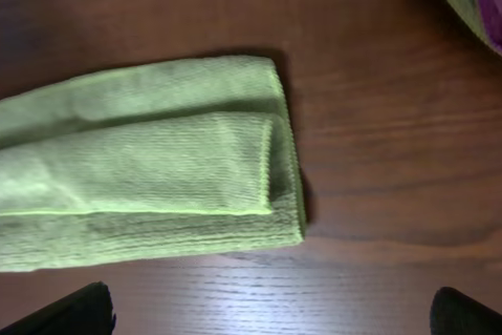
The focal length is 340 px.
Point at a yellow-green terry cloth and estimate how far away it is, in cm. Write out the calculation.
Position in the image: (137, 168)
Endpoints: (103, 72), (122, 261)
Size in pixels = √((122 - 103)² + (261 - 72)²) = 190 px
True size ≈ 12.9 cm
Distance = focal length × true size / size in pixels = 340 × 12.9 / 190 = 23.1 cm
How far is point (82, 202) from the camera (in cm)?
22.9
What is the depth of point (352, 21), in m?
0.192
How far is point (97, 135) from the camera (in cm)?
22.1
